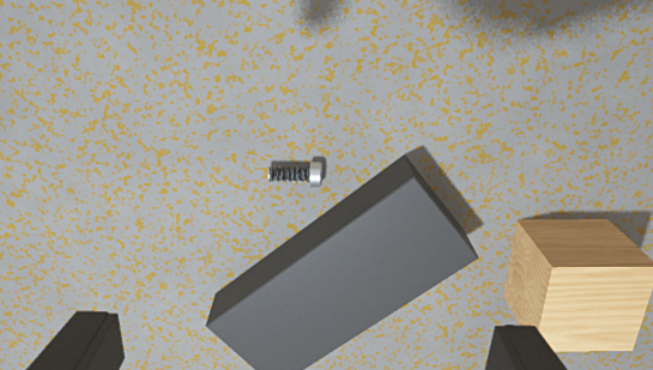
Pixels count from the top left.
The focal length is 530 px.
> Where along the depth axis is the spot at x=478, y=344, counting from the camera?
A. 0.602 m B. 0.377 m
B
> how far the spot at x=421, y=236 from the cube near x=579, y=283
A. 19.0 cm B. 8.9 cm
B
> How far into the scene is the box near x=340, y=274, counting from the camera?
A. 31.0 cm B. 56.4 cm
A
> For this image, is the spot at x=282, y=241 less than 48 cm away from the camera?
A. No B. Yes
B
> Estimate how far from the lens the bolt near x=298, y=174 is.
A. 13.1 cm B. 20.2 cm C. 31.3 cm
C
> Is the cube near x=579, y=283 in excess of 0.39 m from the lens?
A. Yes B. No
B
